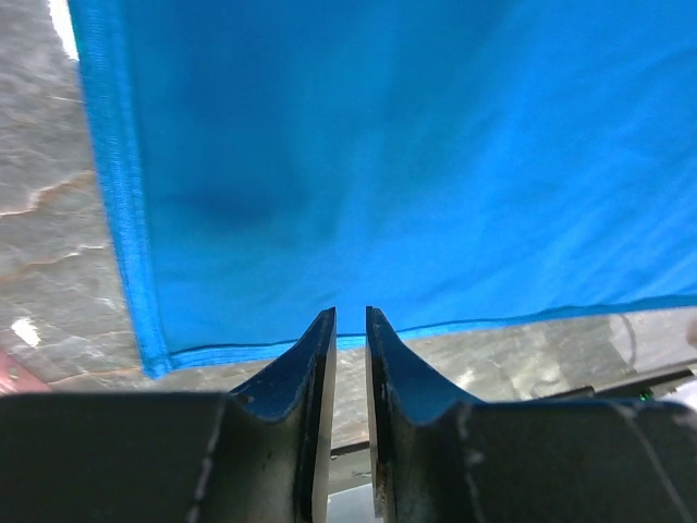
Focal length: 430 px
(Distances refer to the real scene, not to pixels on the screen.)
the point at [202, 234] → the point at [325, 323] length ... 0.05 meters
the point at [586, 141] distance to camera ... 0.16 meters
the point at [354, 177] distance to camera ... 0.14 meters
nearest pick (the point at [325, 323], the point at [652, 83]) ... The point at [325, 323]
